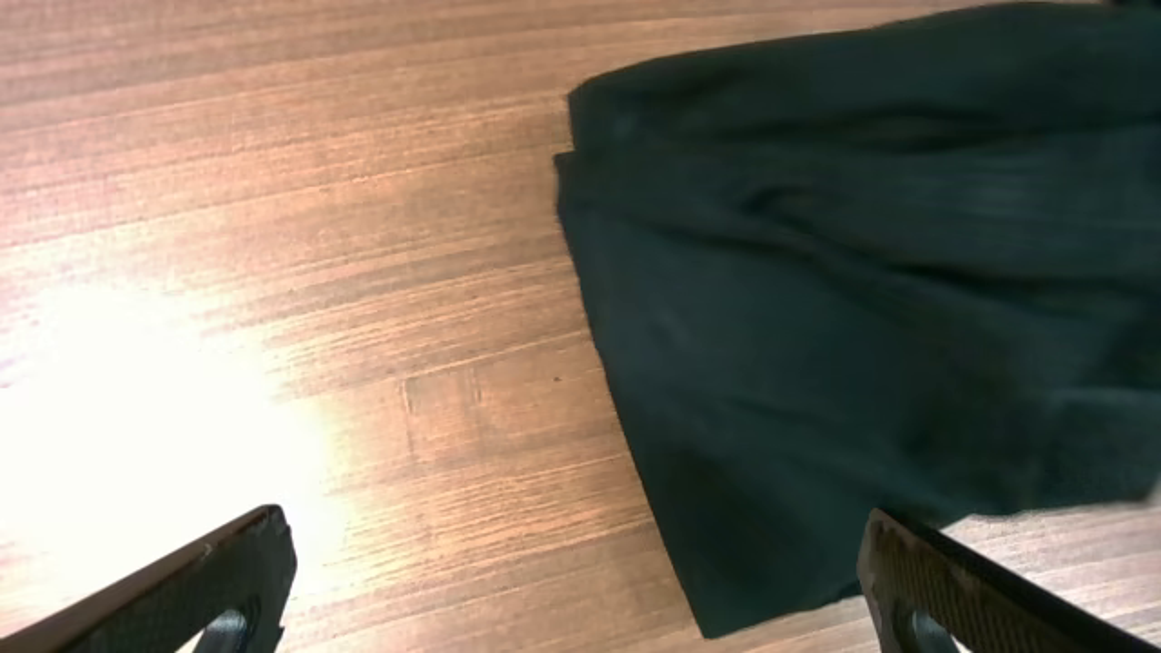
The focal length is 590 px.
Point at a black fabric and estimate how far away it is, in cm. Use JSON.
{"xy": [860, 200], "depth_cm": 34.0}
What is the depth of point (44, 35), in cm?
30.4
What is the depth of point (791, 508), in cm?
31.9
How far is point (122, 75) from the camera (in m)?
0.307
